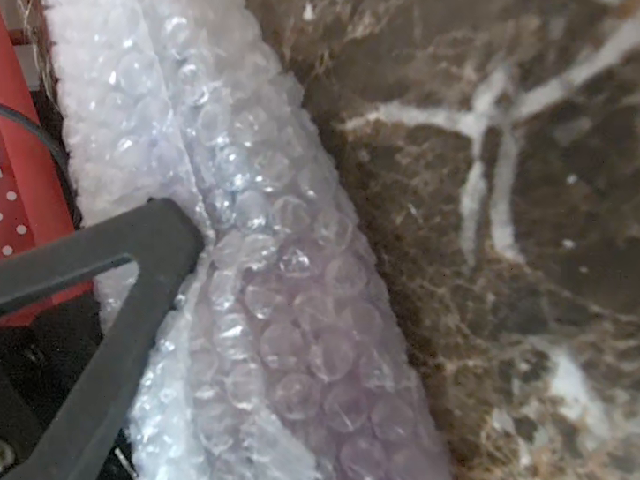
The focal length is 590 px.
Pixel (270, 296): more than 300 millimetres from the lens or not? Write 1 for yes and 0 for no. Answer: 0
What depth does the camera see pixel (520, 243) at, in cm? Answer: Roughly 11.1 centimetres.
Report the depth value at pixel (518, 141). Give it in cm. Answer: It's roughly 10.7 centimetres from the lens.
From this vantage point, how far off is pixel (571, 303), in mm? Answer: 105 millimetres, roughly.
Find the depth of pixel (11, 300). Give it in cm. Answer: 13.4 centimetres from the camera.
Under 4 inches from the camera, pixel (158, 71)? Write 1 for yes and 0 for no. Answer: 0
